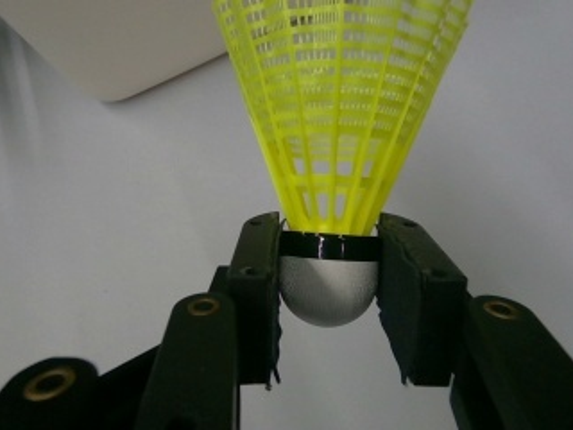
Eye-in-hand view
the spot at (136, 38) observed depth: 24.0 cm
the spot at (169, 31)–the spot at (25, 72) distance: 15.7 cm
direct distance the spot at (346, 282)–the spot at (79, 52): 23.3 cm
line length the spot at (65, 321) to the spot at (427, 253): 22.7 cm
nearest pick (the spot at (427, 253), the spot at (79, 52)): the spot at (427, 253)
depth at the spot at (169, 31): 24.5 cm
the spot at (25, 72) distance from lens: 31.7 cm
the spot at (65, 321) z distance from camera: 23.0 cm
